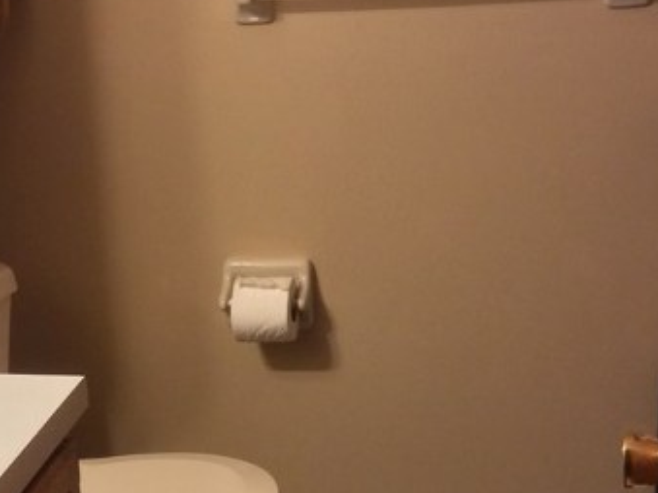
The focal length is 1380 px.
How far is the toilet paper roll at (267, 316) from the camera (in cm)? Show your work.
Edge pixels: (228, 318), (297, 318)
Real span ~ 12.4 cm
Apparent span = 297 - 228 = 69 px
Depth = focal length * real span / apparent span = 1380 * 12.4 / 69 = 248.0 cm
